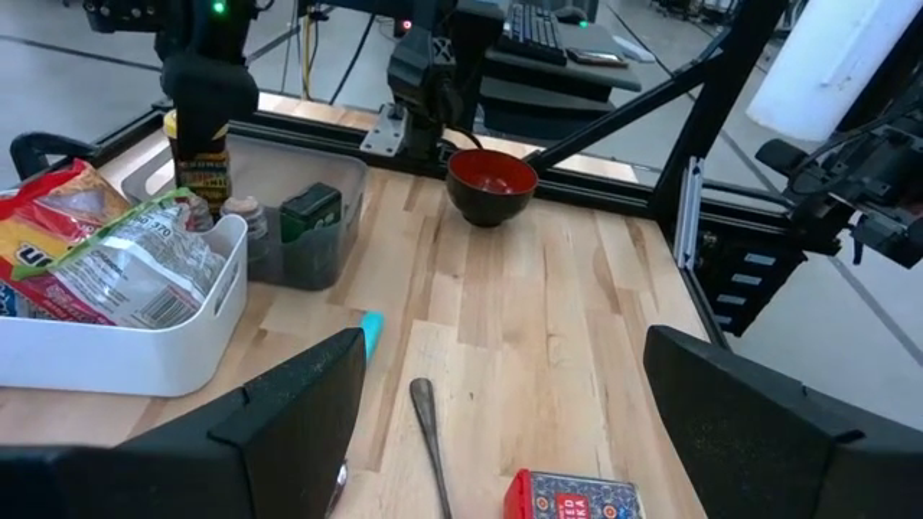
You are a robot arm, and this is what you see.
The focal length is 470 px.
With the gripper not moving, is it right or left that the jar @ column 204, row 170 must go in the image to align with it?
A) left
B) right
B) right
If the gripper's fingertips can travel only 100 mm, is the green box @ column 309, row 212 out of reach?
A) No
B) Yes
B) Yes
